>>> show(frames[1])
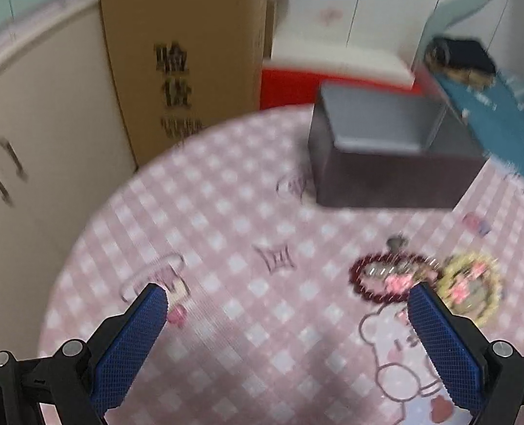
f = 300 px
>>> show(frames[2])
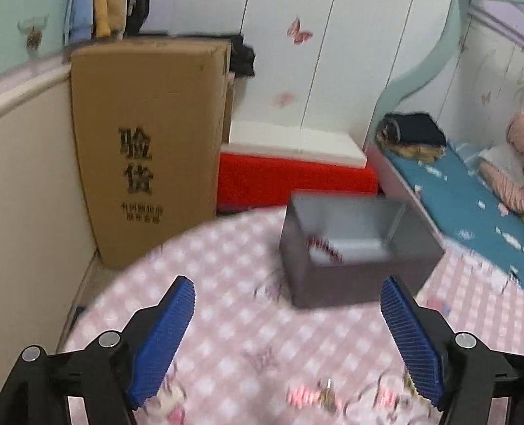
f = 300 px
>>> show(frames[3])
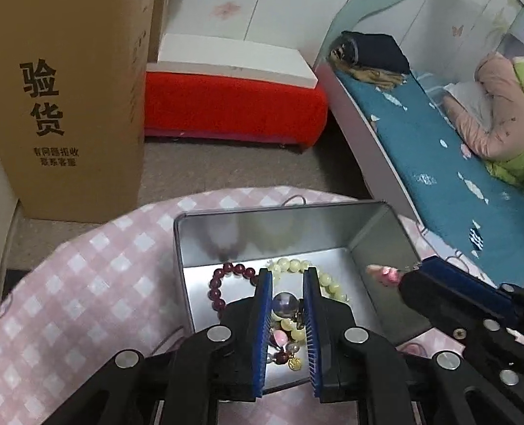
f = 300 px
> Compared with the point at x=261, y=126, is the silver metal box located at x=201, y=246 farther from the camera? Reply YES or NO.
NO
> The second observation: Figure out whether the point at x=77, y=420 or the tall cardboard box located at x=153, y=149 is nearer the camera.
The point at x=77, y=420
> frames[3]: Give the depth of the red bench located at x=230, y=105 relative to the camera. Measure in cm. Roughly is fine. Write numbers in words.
One hundred twelve centimetres
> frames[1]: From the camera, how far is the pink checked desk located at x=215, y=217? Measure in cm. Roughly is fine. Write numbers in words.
Twenty-four centimetres
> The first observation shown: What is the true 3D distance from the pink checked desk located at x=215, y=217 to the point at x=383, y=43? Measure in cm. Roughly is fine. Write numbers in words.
One hundred fifty-one centimetres
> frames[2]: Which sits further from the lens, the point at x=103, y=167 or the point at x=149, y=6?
The point at x=149, y=6
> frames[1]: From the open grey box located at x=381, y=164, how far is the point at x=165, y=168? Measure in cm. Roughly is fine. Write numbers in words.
Nineteen centimetres
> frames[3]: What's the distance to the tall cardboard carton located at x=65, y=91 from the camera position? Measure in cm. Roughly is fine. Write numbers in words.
Fifty-six centimetres
